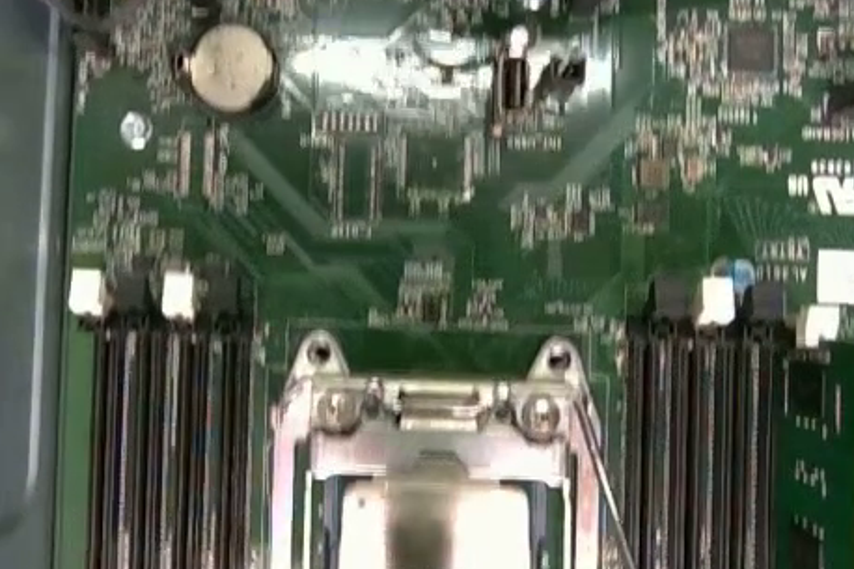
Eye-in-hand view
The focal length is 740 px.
Question: Along the horizontal axis of the image, is the coin battery at pixel (228, 68) left or right of the cpu cover at pixel (420, 411)?
Answer: left

Question: Does the coin battery at pixel (228, 68) have a width below 4.5cm? (yes/no)
Answer: yes

Question: When the cpu cover at pixel (420, 411) is moved to the coin battery at pixel (228, 68), is the motion up or down in the image?
Answer: up

